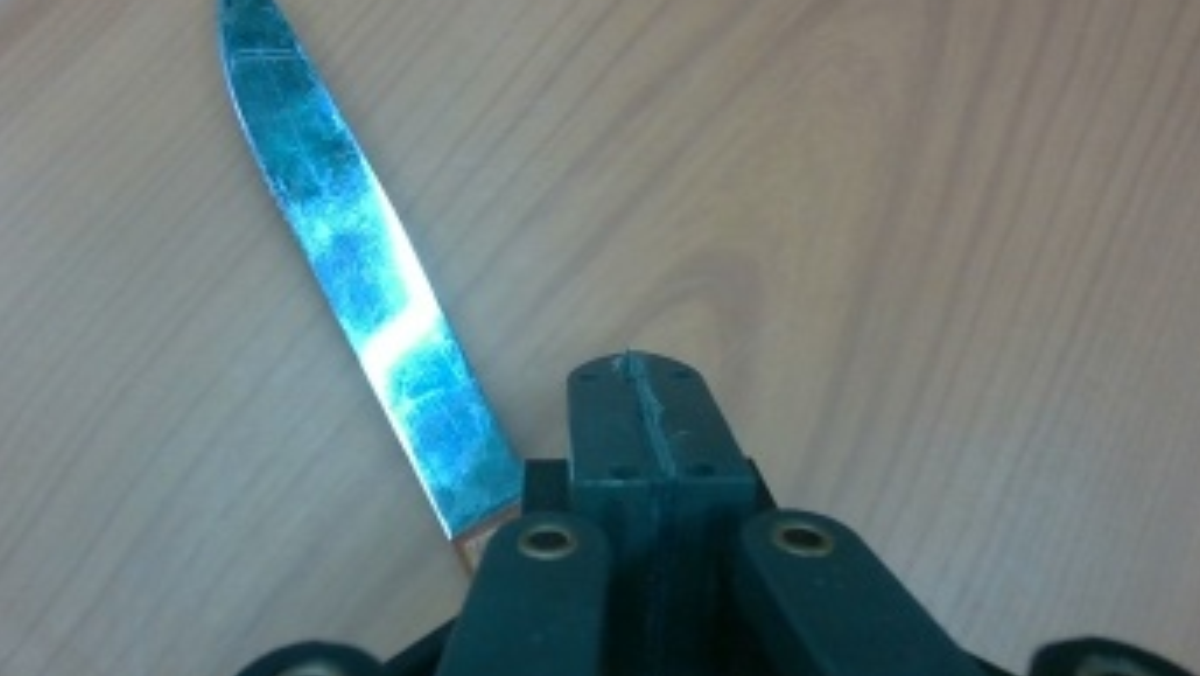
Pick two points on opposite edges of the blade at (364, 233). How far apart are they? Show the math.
Real size ≈ 1.6 cm
Endpoints: (309, 262), (397, 217)
Apparent size = √((397 - 309)² + (262 - 217)²) = 99 px
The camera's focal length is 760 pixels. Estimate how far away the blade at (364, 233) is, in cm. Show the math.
Distance from the camera = focal length · real size / apparent size = 760 · 1.6 / 99 = 12.3 cm
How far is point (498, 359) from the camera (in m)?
0.12
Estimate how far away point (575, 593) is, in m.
0.06
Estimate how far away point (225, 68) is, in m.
0.13
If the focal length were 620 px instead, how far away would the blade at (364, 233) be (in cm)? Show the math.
Distance from the camera = focal length · real size / apparent size = 620 · 1.6 / 99 = 10.0 cm
